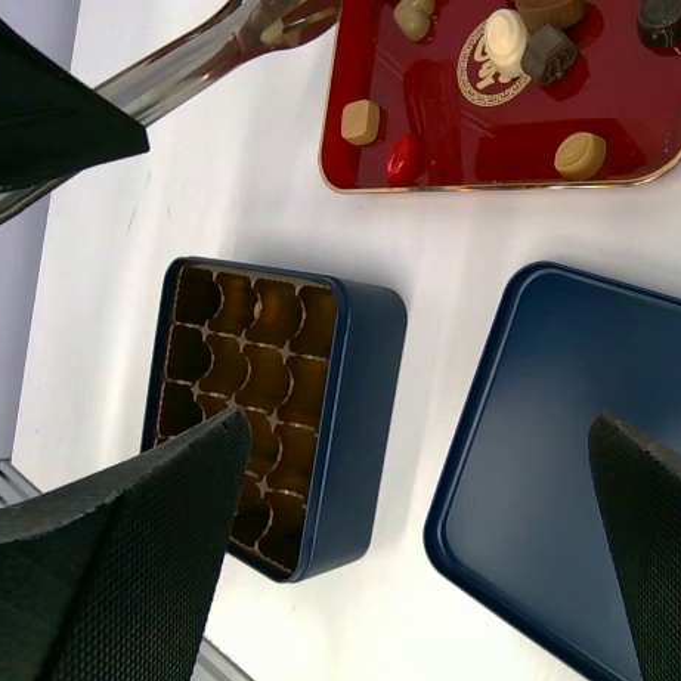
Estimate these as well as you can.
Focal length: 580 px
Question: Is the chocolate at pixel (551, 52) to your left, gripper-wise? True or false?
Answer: False.

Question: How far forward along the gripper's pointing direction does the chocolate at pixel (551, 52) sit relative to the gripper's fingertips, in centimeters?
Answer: About 22 centimeters.

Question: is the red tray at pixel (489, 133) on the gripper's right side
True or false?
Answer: True.

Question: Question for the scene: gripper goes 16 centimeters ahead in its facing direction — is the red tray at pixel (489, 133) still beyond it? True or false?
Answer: True.

